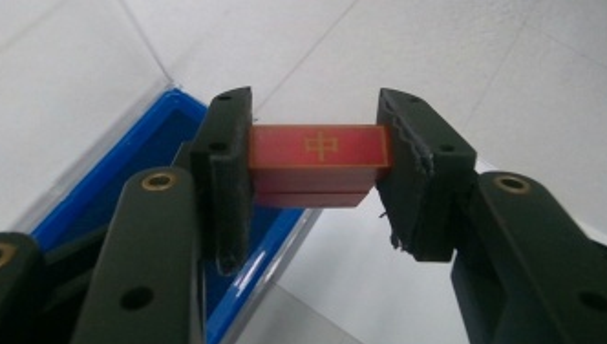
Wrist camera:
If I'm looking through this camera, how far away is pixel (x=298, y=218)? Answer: approx. 6.5 in
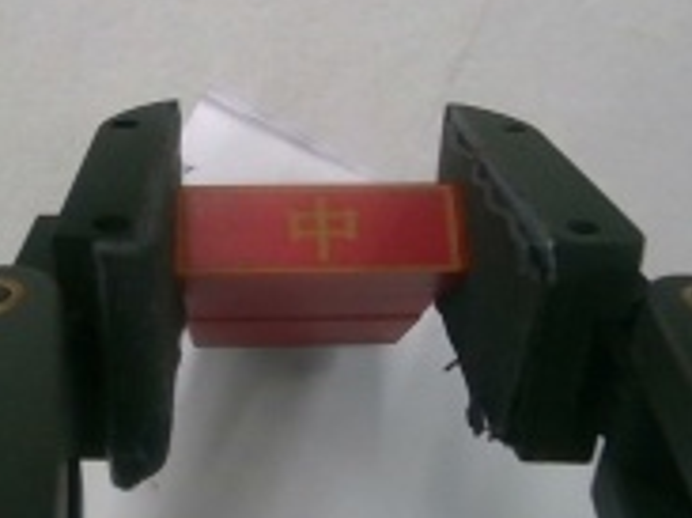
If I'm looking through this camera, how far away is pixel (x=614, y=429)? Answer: approx. 3.4 in
